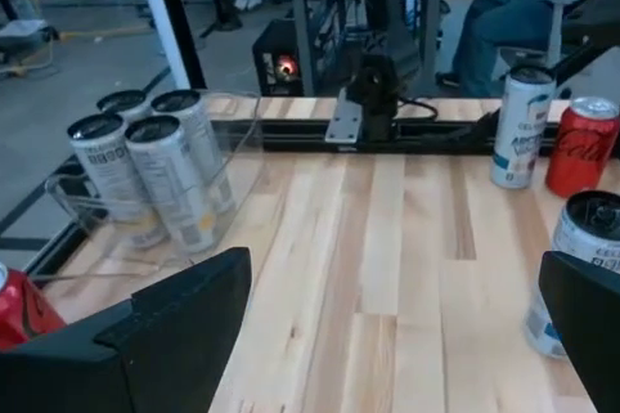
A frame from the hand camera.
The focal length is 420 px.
**Question:** If the silver-grey can @ (157, 142) were pushed straight toward the silver can @ (531, 82), which way would it move from the camera's view, right or left?
**Answer:** Right.

**Question:** Which has fewer pixel columns between it and the image's left edge: the silver can @ (531, 82) or the silver-grey can @ (157, 142)?
**Answer:** The silver-grey can.

